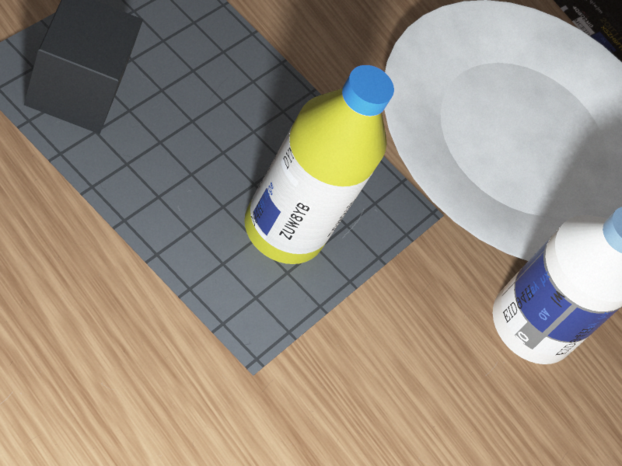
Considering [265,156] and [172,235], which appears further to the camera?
[265,156]

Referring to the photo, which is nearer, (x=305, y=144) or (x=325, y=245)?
(x=305, y=144)

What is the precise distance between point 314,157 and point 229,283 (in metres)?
0.128

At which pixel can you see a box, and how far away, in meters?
(82, 62), 0.925 meters

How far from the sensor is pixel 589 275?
92.0 centimetres

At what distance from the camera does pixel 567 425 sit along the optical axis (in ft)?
3.234

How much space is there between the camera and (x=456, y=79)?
1.118 m

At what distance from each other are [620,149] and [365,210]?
0.250 meters

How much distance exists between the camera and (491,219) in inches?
41.10

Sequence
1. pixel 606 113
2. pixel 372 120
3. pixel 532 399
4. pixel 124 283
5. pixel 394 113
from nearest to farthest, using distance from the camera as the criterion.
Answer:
1. pixel 372 120
2. pixel 124 283
3. pixel 532 399
4. pixel 394 113
5. pixel 606 113

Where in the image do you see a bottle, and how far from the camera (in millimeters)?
(320, 168), 879 millimeters

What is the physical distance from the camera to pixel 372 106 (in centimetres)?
84.6

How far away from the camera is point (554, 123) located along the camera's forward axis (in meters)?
1.129

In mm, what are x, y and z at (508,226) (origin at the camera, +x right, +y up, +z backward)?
(152, 5, -1047)

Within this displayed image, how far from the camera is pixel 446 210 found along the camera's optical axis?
1.026 meters

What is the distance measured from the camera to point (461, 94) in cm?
111.2

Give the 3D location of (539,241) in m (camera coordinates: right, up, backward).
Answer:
(0.176, -0.006, -1.047)

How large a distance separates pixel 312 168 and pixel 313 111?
37mm

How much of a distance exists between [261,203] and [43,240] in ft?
0.496
